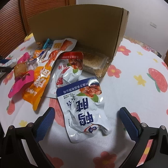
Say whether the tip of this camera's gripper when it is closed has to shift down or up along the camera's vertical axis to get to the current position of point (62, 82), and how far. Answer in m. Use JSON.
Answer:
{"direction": "up", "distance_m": 0.041}

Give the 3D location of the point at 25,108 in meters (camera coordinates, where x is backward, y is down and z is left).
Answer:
(-0.116, 0.045, 0.110)

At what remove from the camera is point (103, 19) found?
0.330ft

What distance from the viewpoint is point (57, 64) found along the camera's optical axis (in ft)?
0.513

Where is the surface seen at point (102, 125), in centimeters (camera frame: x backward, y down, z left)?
(-8.7, 5.2, -2.3)

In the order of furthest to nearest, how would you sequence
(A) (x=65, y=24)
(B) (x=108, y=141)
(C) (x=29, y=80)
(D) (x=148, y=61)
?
(D) (x=148, y=61) > (A) (x=65, y=24) > (C) (x=29, y=80) > (B) (x=108, y=141)

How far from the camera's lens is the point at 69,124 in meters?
0.097

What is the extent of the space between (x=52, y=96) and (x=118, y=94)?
114mm

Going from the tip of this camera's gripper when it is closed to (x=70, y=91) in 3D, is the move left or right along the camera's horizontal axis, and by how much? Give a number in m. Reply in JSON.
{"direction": "left", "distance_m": 0.026}

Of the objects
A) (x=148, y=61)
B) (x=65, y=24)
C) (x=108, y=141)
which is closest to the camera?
(x=108, y=141)

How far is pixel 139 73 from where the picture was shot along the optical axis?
0.154 meters

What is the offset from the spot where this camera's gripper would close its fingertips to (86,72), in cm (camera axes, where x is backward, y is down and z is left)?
(-2.8, -6.2, 0.2)

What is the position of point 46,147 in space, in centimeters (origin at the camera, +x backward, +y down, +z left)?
(-8.1, 9.5, 5.8)

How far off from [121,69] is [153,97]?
3.85 inches

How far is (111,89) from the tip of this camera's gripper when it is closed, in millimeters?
52

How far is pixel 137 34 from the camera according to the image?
1301mm

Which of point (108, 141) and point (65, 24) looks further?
point (65, 24)

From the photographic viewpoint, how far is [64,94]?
0.119m

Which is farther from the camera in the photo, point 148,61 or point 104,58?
point 148,61

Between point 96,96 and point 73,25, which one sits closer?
point 96,96

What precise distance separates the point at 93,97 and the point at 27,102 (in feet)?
0.410

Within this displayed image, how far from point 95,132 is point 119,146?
46 millimetres

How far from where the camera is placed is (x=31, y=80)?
0.118m

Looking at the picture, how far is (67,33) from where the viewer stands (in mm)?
162

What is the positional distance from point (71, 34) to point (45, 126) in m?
0.188

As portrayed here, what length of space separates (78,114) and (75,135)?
3.0cm

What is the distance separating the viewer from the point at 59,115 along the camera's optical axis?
112 mm
